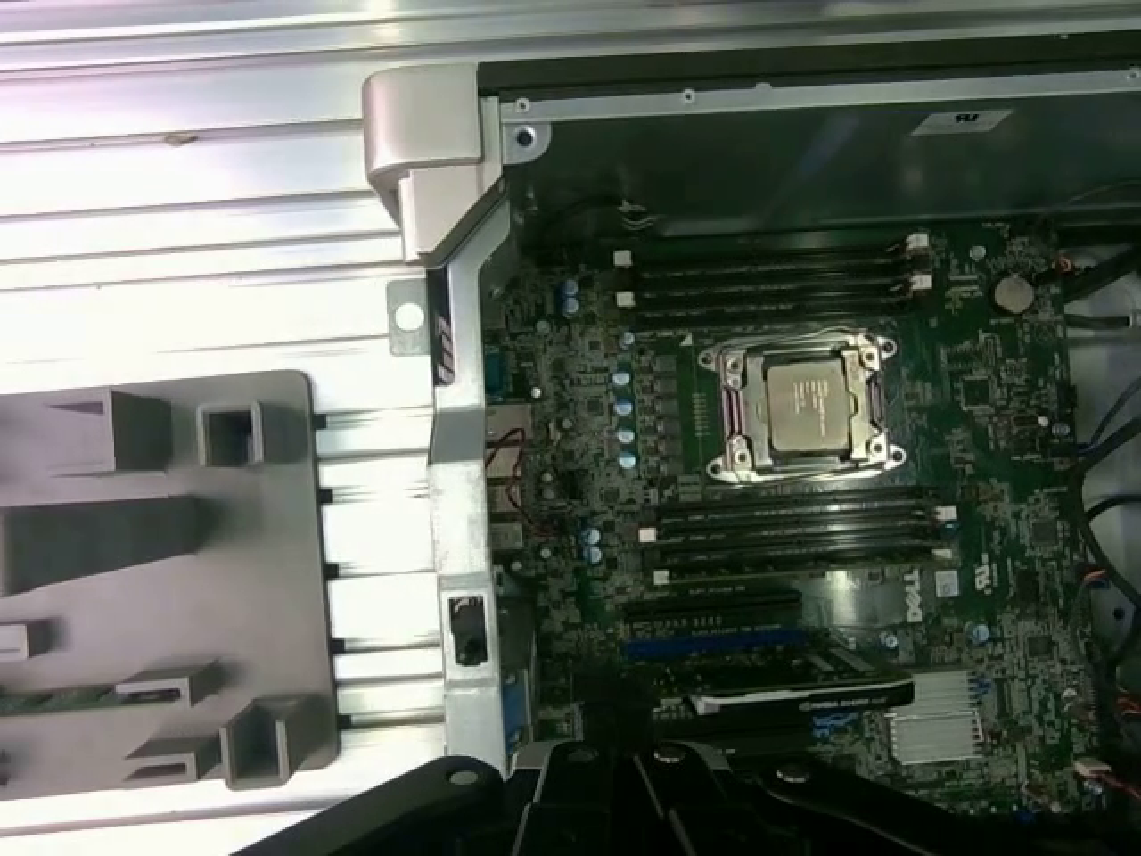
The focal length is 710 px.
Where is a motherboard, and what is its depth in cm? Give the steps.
Pixel: (781, 455)
Edges: (777, 238), (795, 747)
Span in pixels = √((795 - 777)² + (747 - 238)²) = 509 px
True span ≈ 25.9 cm
Depth = focal length × true span / span in pixels = 710 × 25.9 / 509 = 36.1 cm
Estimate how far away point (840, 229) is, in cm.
36.2
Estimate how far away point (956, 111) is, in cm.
23.3
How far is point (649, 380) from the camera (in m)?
0.36
